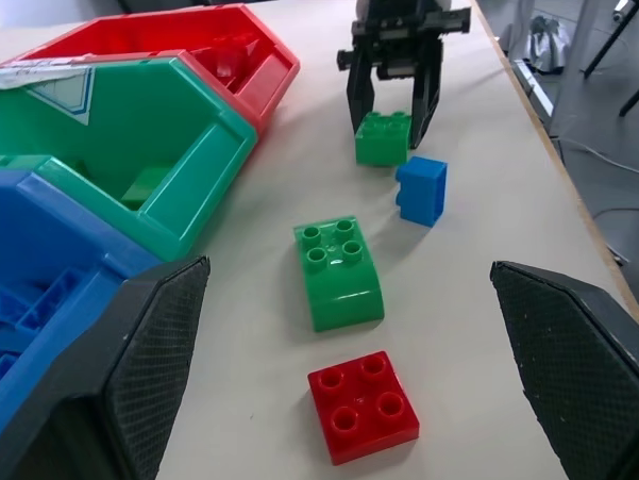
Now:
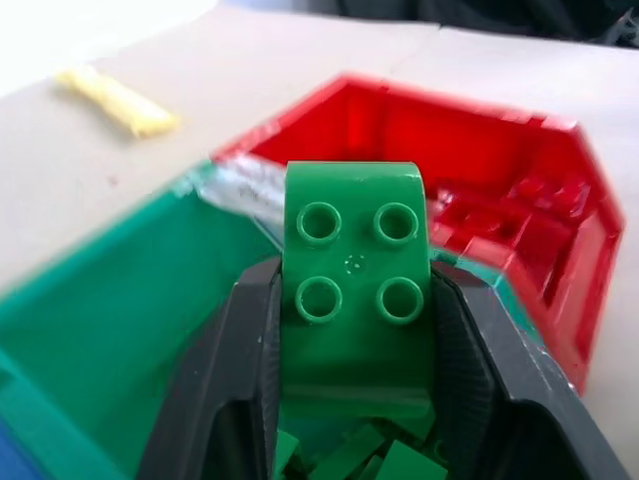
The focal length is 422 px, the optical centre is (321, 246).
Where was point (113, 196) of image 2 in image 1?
out of view
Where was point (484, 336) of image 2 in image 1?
on the gripper
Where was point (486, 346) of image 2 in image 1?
on the gripper
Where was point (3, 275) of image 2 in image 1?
out of view
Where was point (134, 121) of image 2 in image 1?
out of view
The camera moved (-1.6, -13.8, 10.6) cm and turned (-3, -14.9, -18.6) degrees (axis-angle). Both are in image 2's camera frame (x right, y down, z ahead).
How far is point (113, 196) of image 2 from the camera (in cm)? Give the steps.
Match in image 1: out of view, so can't triangulate
Depth ≈ 33.8 cm
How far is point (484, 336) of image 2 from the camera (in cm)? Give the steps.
Match in image 1: it moves with the camera, so can't triangulate
Depth ≈ 6.4 cm
